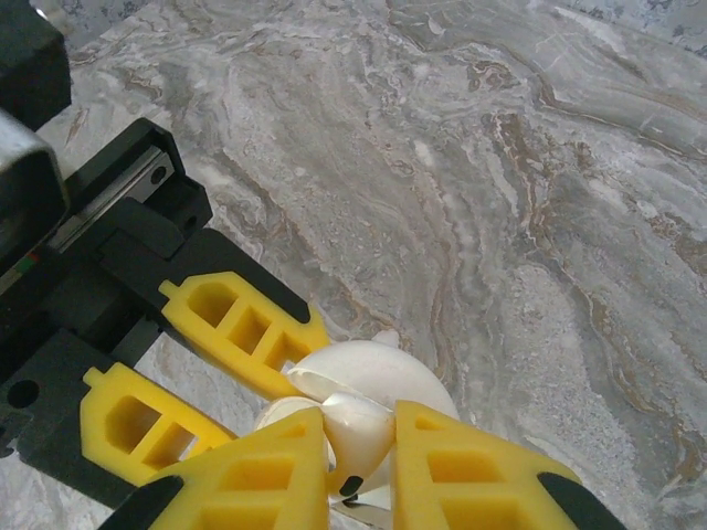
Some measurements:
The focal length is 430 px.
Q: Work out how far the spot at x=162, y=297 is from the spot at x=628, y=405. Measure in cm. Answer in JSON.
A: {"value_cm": 29.3}
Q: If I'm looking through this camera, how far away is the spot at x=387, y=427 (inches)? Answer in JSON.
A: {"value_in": 3.5}
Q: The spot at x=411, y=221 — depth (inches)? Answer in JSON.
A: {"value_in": 14.2}
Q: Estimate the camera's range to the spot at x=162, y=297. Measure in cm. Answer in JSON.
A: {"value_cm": 11.9}
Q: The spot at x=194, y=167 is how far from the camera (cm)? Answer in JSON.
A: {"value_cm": 41.3}
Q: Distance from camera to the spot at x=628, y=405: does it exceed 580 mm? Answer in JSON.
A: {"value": false}
